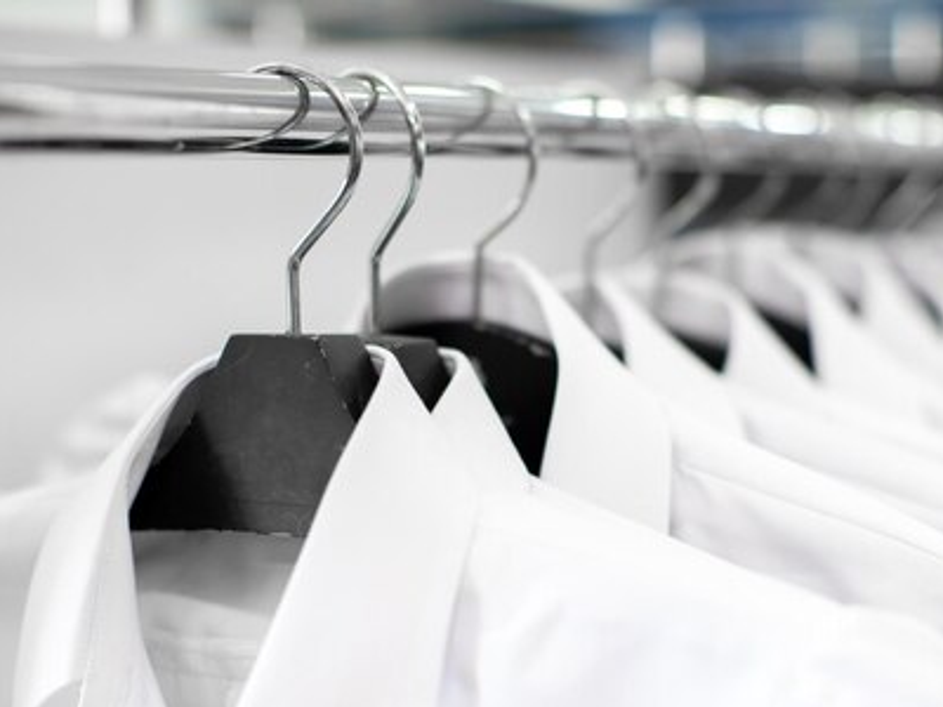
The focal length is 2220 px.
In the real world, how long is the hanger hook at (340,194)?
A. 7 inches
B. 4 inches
B
